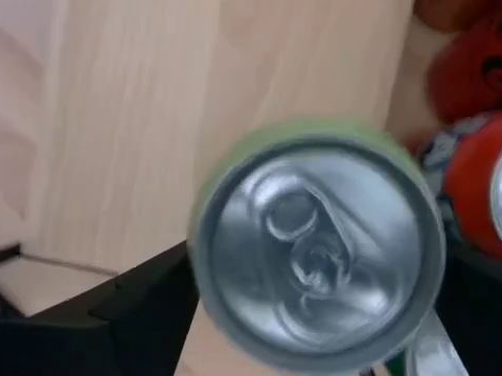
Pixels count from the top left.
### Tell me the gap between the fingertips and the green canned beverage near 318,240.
About 2.8 cm.

